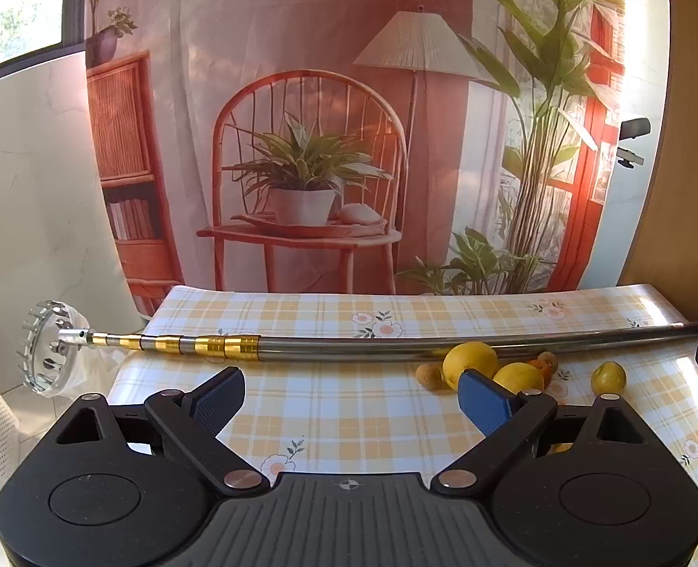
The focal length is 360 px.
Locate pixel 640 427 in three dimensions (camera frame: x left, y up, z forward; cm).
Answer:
(-7.4, -3.7, 6.5)

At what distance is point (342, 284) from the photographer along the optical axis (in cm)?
86.1

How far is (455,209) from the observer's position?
29.97 inches

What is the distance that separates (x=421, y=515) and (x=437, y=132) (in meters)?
0.725

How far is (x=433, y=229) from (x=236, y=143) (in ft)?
1.520

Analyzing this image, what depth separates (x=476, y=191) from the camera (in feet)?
2.407

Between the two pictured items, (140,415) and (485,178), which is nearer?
(140,415)

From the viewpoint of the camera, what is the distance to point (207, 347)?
1.312 feet

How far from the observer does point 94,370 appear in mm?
447

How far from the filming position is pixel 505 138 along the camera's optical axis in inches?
26.01

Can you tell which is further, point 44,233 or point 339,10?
point 44,233

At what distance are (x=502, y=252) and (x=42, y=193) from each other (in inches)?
50.91

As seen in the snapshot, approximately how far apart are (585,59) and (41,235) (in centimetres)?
150.9

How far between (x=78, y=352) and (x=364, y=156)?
623mm

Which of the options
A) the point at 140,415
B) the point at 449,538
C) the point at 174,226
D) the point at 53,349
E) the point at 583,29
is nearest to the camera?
the point at 449,538

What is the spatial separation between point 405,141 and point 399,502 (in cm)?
71.4

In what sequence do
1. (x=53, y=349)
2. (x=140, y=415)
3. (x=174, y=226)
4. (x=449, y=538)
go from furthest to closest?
(x=174, y=226) > (x=53, y=349) > (x=140, y=415) > (x=449, y=538)

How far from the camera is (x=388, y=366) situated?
16.08 inches

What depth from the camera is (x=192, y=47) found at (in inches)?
22.53

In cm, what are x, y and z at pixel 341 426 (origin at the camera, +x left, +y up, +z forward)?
(0.7, -14.0, 33.8)

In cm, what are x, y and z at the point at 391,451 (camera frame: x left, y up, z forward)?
(-3.9, -15.6, 31.4)

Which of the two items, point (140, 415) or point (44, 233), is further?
point (44, 233)

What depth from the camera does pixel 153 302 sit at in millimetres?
910
